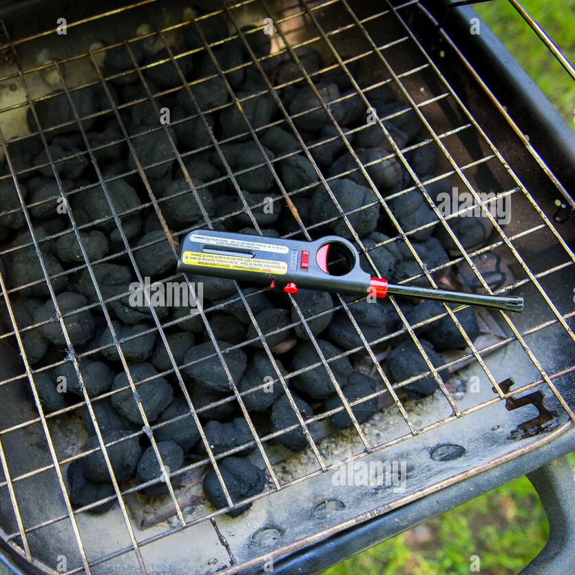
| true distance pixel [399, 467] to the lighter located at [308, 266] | 16 cm |
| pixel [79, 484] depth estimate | 63 cm |
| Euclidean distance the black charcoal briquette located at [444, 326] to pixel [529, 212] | 11 cm |
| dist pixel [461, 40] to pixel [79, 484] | 46 cm |
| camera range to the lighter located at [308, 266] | 59 cm |
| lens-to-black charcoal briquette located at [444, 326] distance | 65 cm |
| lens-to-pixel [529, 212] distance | 64 cm |
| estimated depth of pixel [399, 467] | 60 cm |
